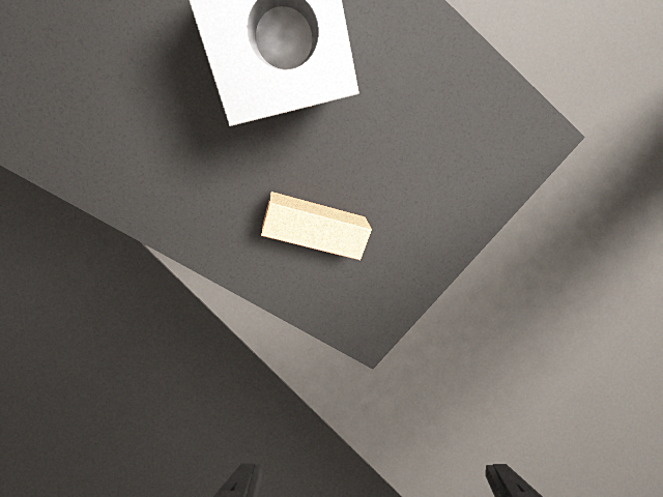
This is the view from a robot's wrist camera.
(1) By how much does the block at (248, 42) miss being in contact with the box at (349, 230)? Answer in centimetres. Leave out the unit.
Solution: 5.5
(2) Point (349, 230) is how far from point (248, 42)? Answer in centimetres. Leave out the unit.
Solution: 13.0
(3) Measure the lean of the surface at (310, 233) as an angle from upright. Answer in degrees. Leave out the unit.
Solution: 90
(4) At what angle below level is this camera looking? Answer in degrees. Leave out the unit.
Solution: 66
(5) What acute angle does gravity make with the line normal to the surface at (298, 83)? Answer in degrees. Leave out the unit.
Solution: 0
